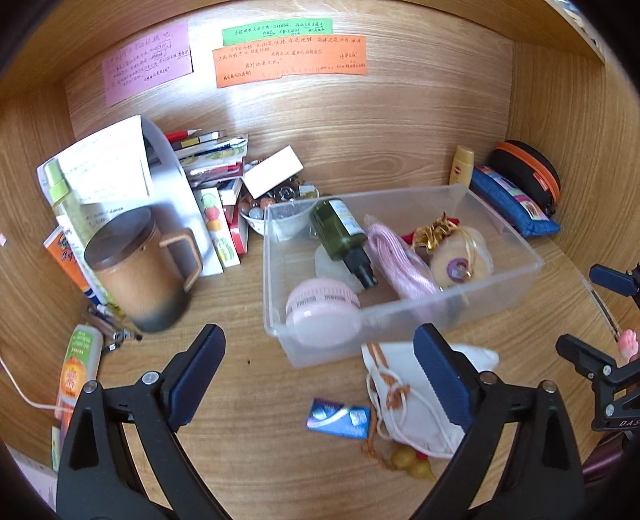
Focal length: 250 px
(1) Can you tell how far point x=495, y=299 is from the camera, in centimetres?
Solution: Approximately 18.7 cm.
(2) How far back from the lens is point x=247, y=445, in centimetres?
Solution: Depth: 14.5 cm.
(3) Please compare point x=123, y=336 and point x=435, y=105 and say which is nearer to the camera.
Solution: Closer: point x=123, y=336
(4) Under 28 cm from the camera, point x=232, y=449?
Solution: Yes.
